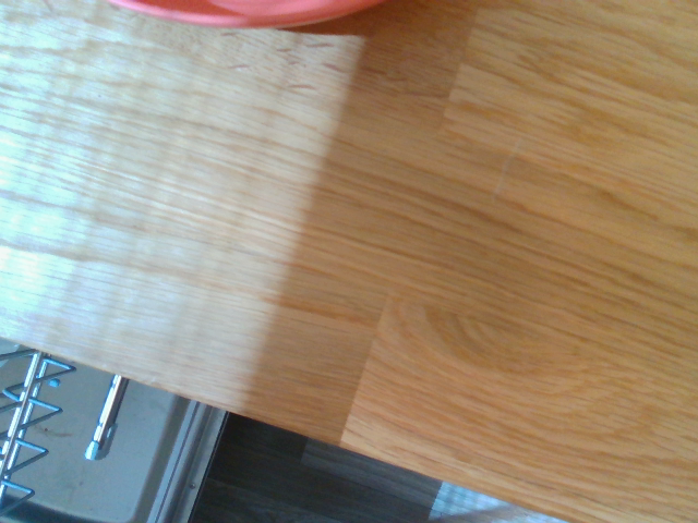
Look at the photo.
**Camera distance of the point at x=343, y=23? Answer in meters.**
Approximately 0.193 m

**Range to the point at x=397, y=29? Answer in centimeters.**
Approximately 19.3 cm

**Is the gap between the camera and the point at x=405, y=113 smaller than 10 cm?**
No

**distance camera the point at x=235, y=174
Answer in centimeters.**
Approximately 19.3 cm

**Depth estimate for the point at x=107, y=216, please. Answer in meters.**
Approximately 0.193 m

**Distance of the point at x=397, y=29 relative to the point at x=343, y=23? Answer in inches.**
Approximately 0.6 in

